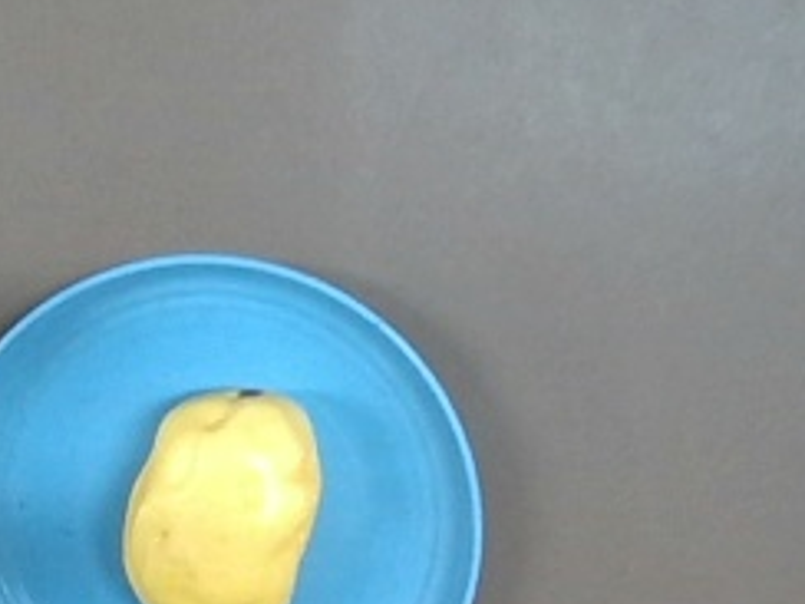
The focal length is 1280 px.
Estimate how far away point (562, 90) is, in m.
0.447
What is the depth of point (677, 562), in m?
0.468
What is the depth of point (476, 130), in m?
0.450
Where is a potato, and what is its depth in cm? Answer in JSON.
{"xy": [229, 516], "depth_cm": 42.4}
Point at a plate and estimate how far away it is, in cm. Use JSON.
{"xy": [28, 556], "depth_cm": 47.5}
